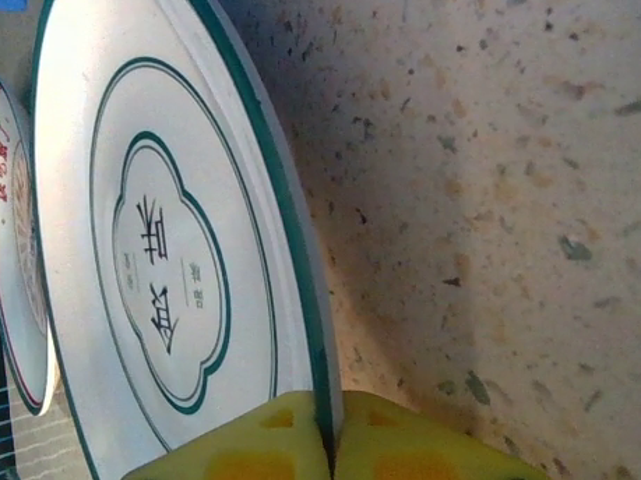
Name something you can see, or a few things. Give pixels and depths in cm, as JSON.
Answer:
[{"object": "red-patterned plate", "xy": [7, 256], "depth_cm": 35.2}]

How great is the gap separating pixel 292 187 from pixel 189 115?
0.190 ft

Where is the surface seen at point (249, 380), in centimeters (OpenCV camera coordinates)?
(-1.6, 3.2, 12.8)

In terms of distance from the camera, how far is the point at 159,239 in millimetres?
154

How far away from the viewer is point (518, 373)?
76mm

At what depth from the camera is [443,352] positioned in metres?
0.086

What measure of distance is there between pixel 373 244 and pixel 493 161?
0.092 feet

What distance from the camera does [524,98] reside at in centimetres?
6.9

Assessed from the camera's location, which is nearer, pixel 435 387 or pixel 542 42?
pixel 542 42

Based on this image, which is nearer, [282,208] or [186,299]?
[282,208]

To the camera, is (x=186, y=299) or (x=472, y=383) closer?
(x=472, y=383)

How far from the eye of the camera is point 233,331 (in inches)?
5.11

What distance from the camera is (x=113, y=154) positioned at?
0.541 feet

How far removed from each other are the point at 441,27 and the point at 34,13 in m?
0.266

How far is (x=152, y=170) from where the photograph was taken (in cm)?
14.9

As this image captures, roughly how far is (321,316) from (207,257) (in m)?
0.063

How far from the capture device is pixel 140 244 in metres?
0.165

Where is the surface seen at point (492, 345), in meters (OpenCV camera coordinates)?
(0.025, 0.015, 0.079)
